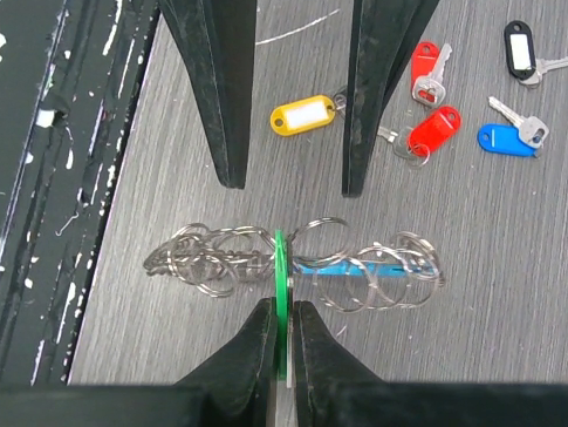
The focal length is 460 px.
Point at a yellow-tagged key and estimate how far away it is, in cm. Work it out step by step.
Location: (303, 115)
Edges: (271, 125), (337, 105)
Apparent size = sqrt((337 - 271)^2 + (125 - 105)^2) = 69 px
True size ≈ 5.1 cm
Distance = focal length * true size / apparent size = 460 * 5.1 / 69 = 34.0 cm
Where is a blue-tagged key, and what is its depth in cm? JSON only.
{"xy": [506, 140], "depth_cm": 34.8}
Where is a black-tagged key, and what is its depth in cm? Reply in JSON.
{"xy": [520, 51], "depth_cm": 35.4}
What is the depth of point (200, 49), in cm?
11.8
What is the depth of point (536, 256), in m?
0.347
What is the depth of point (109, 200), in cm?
31.8
